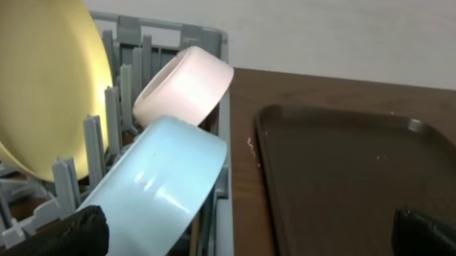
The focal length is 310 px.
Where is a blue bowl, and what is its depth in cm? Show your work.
Position in the image: (154, 199)
Opposite edges: (110, 168), (185, 229)
Span in pixels = sqrt((185 - 110)^2 + (229 - 168)^2) = 97 px
Actual span: about 5.3 cm
Distance from the camera = focal length * actual span / span in pixels = 310 * 5.3 / 97 = 16.9 cm
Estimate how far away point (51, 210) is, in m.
0.25
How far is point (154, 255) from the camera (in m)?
0.15
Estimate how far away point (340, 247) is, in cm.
28.6
